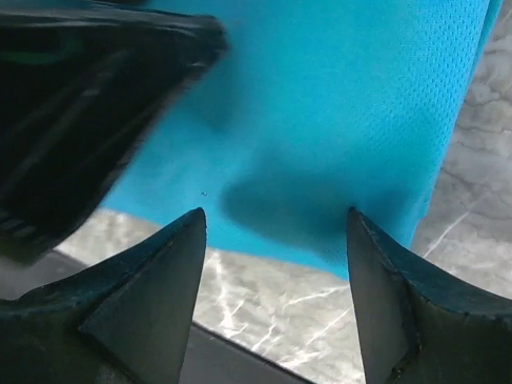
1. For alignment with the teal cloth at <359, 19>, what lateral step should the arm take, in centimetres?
Right: 2.7 cm
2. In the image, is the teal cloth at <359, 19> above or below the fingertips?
Above
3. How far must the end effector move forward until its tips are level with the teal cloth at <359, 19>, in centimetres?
3.7 cm
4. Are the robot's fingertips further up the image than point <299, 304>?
Yes
